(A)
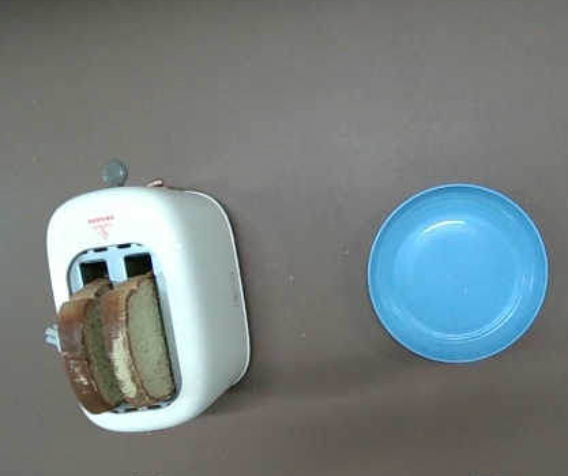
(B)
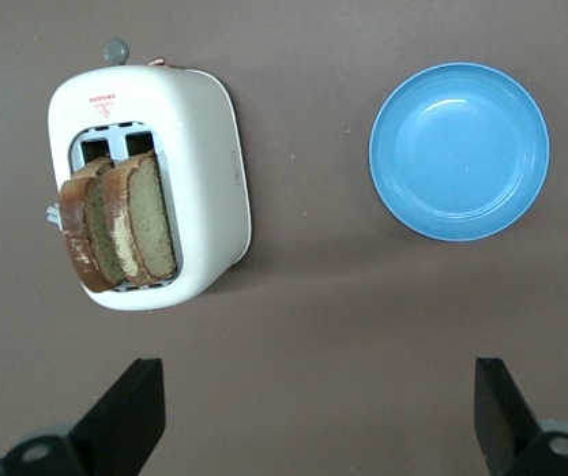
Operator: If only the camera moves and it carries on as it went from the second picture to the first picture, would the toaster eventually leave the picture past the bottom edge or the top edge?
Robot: The bottom edge
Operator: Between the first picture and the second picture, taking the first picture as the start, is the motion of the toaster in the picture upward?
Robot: Yes
